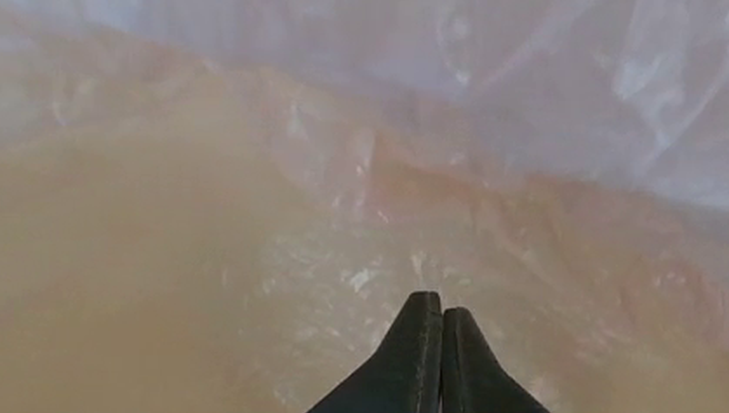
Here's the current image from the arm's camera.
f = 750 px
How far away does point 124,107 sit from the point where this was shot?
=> 19.1 centimetres.
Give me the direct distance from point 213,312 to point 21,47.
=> 8.0 centimetres.
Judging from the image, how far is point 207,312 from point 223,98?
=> 5.3 centimetres.
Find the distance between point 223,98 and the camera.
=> 19.1 centimetres.
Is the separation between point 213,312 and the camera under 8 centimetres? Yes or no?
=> No.
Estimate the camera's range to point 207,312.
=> 17.5 centimetres.
